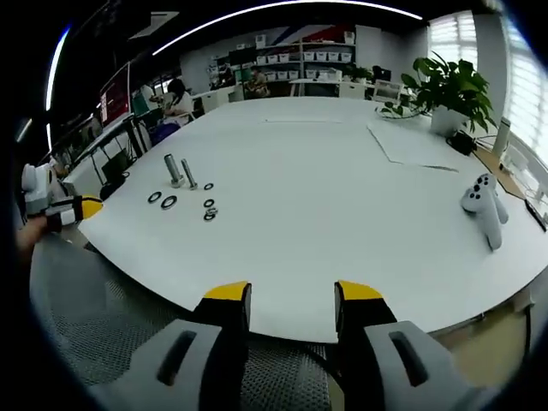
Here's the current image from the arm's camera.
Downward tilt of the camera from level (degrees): 42°
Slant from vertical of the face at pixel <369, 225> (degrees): 90°
